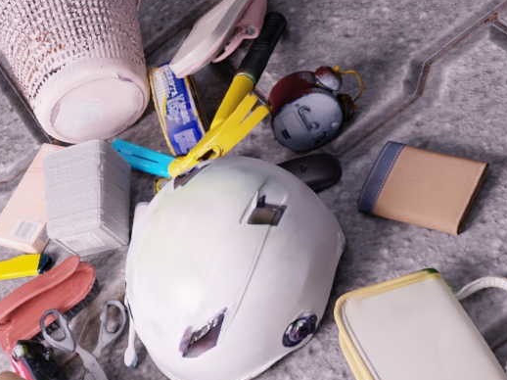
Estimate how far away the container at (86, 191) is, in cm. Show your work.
Edges: (88, 141), (88, 256)
Physical size ≈ 14.3 cm
Apparent size = 256 − 141 = 115 px
Focal length ≈ 900 px
Distance = focal length × physical size / apparent size = 900 × 14.3 / 115 = 111.9 cm
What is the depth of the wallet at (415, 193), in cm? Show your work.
Edges: (368, 175), (472, 199)
Physical size ≈ 11.4 cm
Apparent size = √((472 − 368)² + (199 − 175)²) = 107 px
Distance = focal length × physical size / apparent size = 900 × 11.4 / 107 = 95.9 cm
